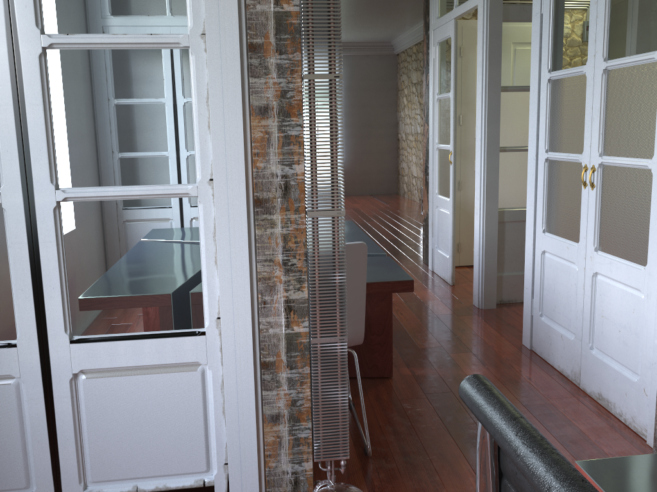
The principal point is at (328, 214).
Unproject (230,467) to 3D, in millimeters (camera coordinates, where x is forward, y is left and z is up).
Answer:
(1809, 312, -809)

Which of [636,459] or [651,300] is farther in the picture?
[651,300]

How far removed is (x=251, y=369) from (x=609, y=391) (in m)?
1.81

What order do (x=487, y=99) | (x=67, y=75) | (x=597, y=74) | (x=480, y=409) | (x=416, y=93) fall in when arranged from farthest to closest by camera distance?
(x=416, y=93) > (x=487, y=99) > (x=597, y=74) > (x=67, y=75) > (x=480, y=409)

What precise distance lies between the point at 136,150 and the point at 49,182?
0.85 ft

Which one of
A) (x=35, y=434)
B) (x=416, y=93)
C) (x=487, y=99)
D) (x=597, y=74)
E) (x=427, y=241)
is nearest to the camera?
(x=35, y=434)

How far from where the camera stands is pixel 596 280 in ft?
8.99

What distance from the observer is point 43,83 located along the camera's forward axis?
1594 mm

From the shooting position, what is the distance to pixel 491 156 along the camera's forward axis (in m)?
4.02

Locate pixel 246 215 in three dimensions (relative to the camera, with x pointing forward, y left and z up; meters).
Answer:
(1.70, 0.25, 0.00)

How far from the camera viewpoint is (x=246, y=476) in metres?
1.82

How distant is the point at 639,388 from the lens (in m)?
2.43

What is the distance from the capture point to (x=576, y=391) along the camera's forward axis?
2861 mm

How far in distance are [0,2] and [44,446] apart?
1.30 m

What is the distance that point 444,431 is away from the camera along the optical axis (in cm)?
252

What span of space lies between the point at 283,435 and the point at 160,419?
0.39m

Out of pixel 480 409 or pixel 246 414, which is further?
pixel 246 414

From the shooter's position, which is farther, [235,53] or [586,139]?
[586,139]

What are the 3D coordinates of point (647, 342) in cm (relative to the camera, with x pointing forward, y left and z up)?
(237, -133, -54)

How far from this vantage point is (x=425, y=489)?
6.93 feet

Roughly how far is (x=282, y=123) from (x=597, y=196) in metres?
1.75

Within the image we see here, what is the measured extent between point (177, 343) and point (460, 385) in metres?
1.21

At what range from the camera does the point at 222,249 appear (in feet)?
5.59
